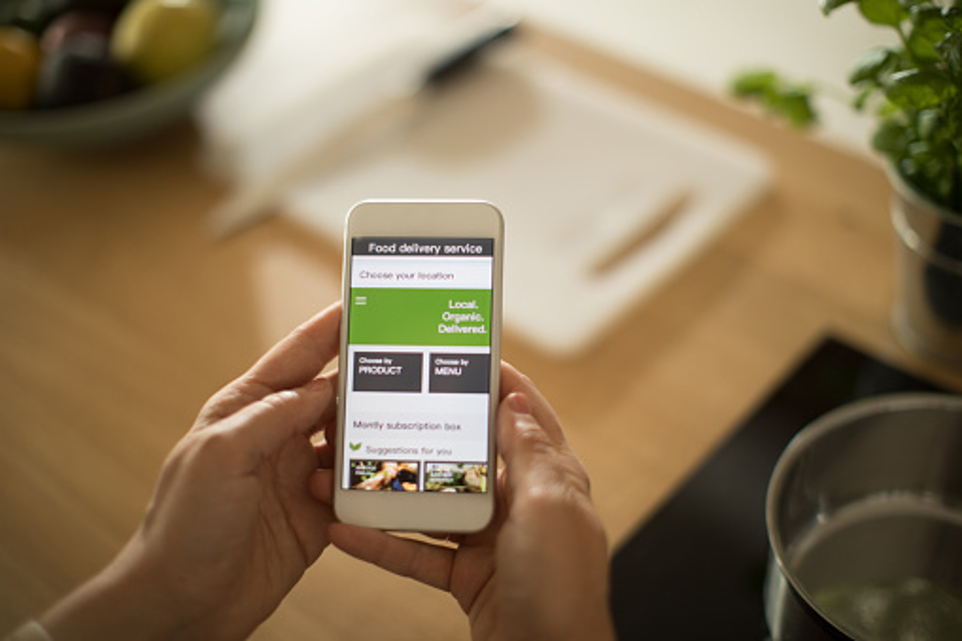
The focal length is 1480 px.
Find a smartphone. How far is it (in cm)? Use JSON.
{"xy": [418, 367], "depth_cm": 62.5}
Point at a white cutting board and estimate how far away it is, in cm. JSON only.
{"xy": [556, 190], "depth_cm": 92.4}
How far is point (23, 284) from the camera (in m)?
0.90
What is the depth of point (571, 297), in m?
0.85
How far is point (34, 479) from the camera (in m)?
0.75
